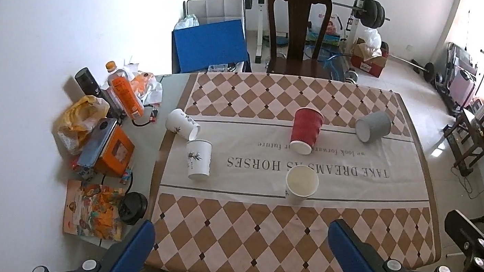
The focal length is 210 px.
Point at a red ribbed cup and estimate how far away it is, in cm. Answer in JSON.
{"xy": [306, 130], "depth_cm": 53.2}
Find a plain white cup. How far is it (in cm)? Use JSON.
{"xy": [301, 184], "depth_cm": 43.8}
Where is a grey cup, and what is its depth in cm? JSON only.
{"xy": [373, 126], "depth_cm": 52.2}
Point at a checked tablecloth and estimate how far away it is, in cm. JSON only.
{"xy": [273, 245], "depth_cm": 45.3}
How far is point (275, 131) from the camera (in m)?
0.613
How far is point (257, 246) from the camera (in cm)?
45.3
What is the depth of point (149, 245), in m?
0.102
